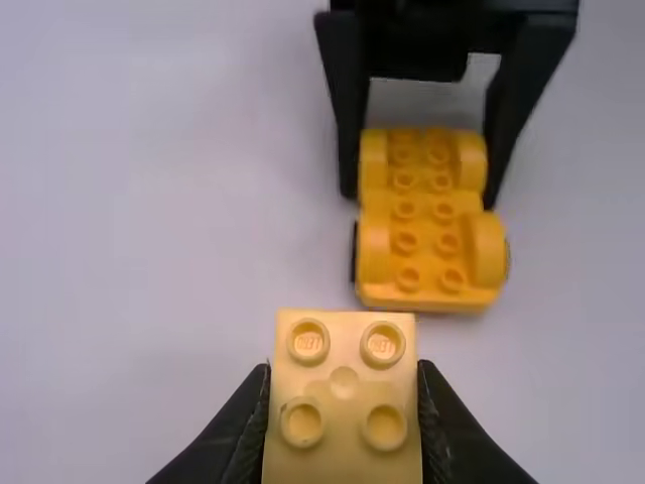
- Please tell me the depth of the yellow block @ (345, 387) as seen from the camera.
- I'd estimate 3.4 inches.
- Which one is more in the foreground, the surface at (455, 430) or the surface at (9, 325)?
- That's the surface at (455, 430).
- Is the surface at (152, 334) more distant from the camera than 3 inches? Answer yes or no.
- yes
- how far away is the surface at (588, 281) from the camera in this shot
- 6.9 inches.
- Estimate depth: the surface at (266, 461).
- 3.2 inches.
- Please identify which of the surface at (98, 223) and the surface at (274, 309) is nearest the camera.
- The surface at (274, 309), it seems.
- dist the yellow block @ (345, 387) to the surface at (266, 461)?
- ~0.9 inches
